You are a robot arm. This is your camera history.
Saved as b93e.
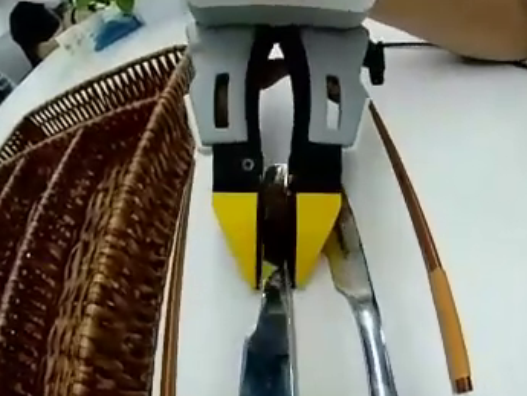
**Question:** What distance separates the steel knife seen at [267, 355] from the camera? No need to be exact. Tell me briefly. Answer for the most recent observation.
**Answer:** Maybe 105 millimeters.

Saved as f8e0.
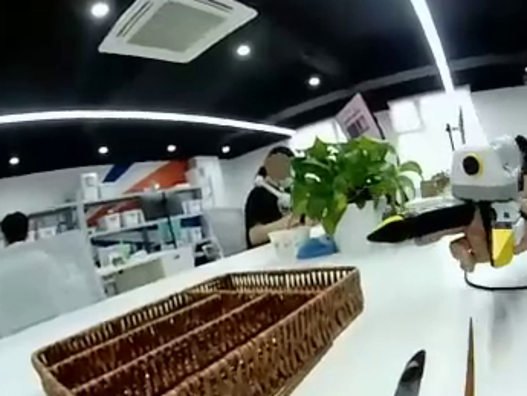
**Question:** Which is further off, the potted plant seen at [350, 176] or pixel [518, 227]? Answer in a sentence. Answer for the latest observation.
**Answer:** The potted plant seen at [350, 176] is the more distant one.

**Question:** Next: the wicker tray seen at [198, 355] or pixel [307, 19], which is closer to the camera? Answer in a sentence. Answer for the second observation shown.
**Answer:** The wicker tray seen at [198, 355] is nearer the lens.

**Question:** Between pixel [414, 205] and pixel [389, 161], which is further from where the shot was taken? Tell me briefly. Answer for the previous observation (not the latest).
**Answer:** pixel [389, 161]

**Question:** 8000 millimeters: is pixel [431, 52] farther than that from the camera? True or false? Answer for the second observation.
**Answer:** false

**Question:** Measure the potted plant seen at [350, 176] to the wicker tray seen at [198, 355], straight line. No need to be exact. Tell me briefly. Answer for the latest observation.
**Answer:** Roughly 598 millimeters in a straight line.

